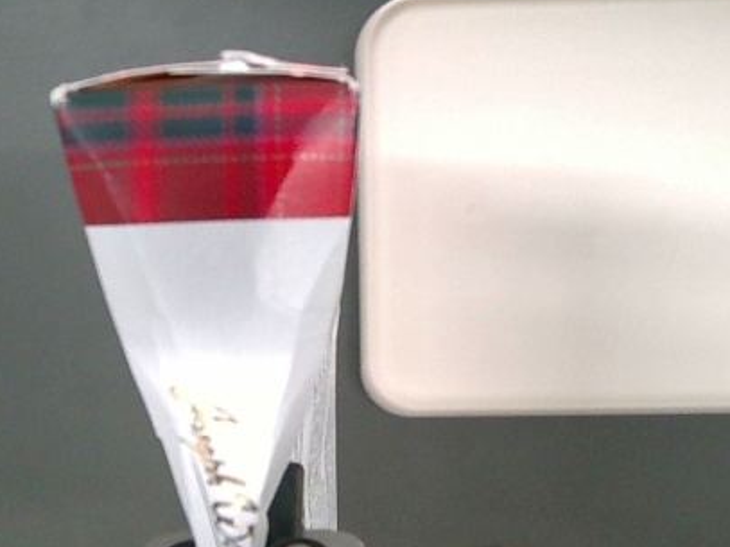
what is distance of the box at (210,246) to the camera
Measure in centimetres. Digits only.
10.8
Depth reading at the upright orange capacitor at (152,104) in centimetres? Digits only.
no upright orange capacitor in view
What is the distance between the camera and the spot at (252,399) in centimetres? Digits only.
11.0
